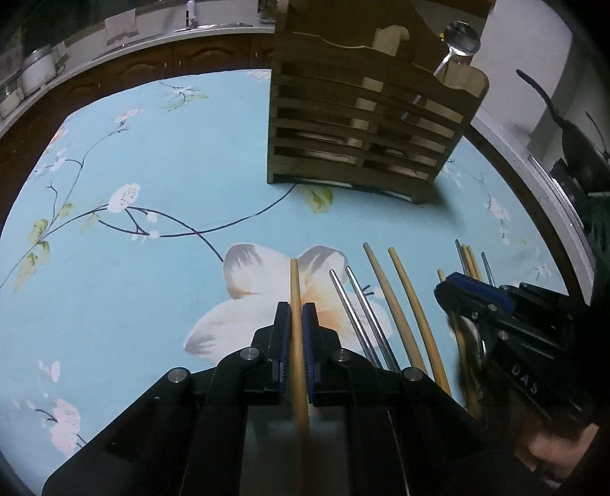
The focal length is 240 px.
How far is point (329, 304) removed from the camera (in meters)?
0.132

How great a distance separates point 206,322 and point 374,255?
0.114 metres

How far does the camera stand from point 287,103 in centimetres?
12.4

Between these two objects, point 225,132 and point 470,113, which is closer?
point 470,113

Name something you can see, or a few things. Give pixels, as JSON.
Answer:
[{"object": "pale worktop", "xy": [160, 27]}]

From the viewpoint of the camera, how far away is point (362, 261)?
0.495 feet

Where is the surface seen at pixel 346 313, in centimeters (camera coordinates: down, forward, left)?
(3.6, 13.0, -3.0)

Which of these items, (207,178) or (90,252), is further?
(207,178)

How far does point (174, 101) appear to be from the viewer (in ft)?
0.821

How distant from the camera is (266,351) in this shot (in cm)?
8.1

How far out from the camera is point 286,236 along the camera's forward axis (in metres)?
0.154

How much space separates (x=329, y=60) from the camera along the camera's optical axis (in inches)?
3.90

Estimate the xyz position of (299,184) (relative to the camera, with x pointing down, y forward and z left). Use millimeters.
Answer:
(-52, 181, -4)

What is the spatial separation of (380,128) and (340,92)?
3.9 centimetres

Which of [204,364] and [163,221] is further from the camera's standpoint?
[163,221]

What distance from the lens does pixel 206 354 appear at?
107mm

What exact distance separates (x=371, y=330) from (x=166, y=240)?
0.459 ft

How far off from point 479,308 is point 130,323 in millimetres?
207
